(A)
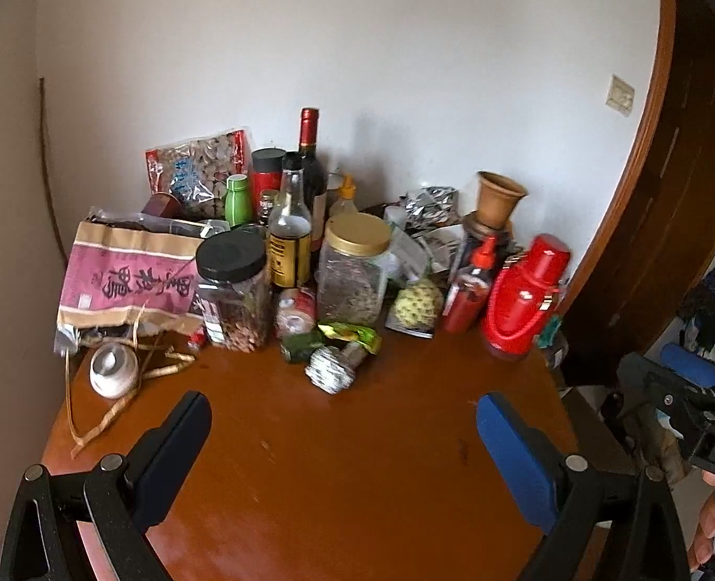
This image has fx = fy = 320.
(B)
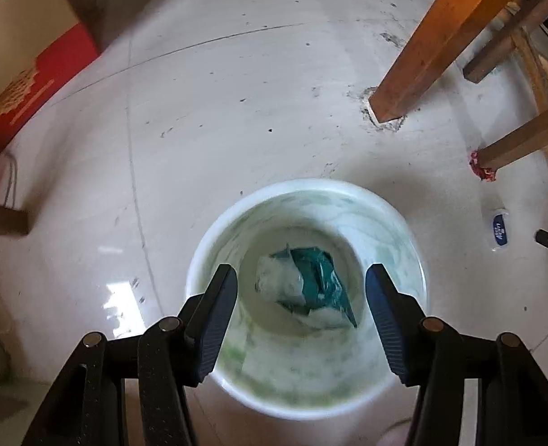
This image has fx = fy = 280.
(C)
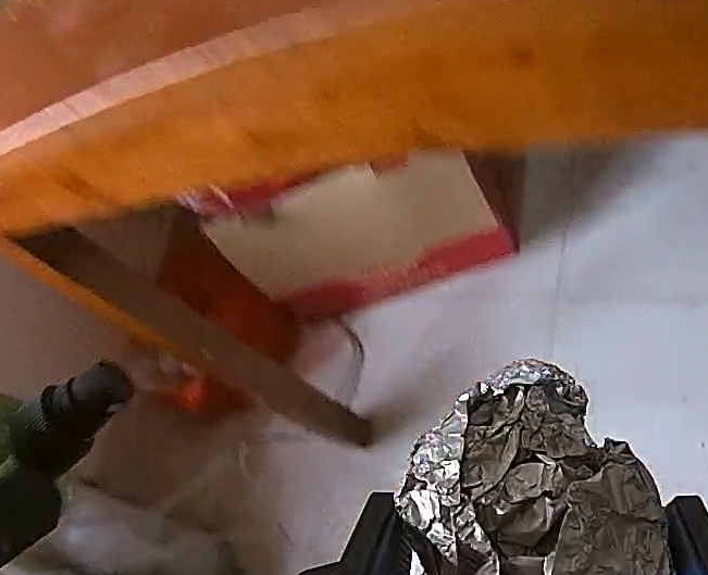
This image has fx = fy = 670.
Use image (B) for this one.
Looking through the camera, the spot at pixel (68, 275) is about 12.3 inches away.
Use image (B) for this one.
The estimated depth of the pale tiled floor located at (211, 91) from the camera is 14.0 inches.
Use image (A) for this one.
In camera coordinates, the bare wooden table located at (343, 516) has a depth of 10.9 inches.
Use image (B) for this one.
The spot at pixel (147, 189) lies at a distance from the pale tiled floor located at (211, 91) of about 6.4 inches.
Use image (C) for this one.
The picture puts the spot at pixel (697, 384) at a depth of 29.2 inches.
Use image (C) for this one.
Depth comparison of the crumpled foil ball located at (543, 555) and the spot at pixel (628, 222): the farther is the spot at pixel (628, 222).
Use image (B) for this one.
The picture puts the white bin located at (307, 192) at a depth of 7.2 inches.
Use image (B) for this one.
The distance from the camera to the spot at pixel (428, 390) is 2.0 inches.
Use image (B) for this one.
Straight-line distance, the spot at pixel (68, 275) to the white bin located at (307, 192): 14.1 inches.
